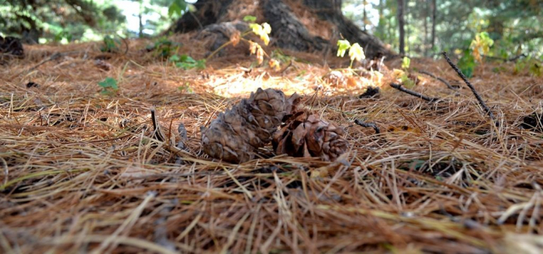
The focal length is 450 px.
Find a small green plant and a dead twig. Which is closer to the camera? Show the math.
Small green plant: at (475, 53), depth ≈ 125.8 cm
Dead twig: at (471, 88), depth ≈ 66.0 cm
Compare the depths: 66.0 < 125.8
Answer: dead twig
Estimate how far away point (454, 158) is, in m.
0.530
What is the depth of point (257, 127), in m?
0.543
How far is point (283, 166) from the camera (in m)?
0.523
